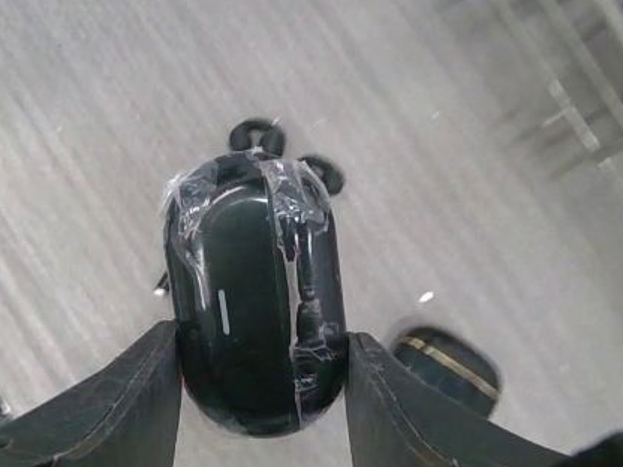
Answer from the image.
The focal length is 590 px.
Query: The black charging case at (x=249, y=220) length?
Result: Roughly 6.3 cm at its longest.
